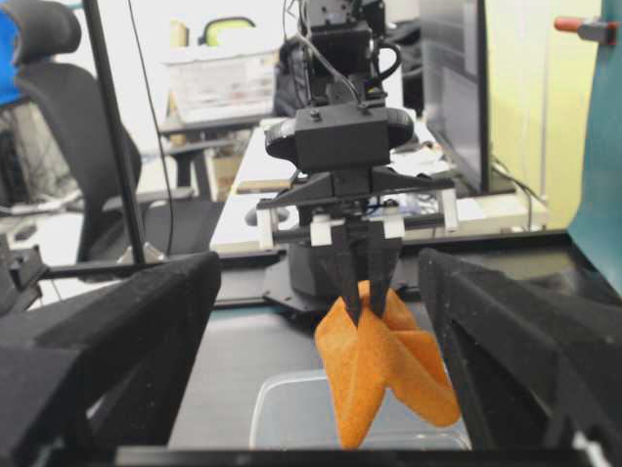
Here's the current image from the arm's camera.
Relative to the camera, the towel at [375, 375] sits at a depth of fifteen inches.
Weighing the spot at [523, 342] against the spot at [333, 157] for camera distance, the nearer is the spot at [523, 342].
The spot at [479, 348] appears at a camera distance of five inches.
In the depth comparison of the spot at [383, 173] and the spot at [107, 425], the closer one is the spot at [107, 425].
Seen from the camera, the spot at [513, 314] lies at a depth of four inches.
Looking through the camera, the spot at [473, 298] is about five inches away.
